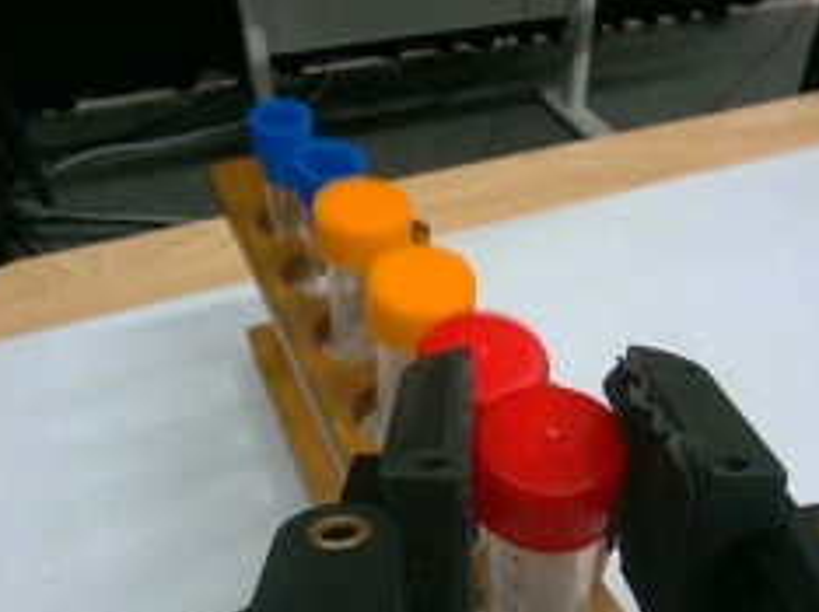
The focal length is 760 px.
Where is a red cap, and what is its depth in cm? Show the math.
Location: (551, 442)
Opposite edges: (549, 386), (549, 550)
Apparent size = 550 - 386 = 164 px
Physical size ~ 2.1 cm
Distance = focal length * physical size / apparent size = 760 * 2.1 / 164 = 9.7 cm
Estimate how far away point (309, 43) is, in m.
1.591
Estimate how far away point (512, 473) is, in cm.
8.8
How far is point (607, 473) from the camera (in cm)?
8.9
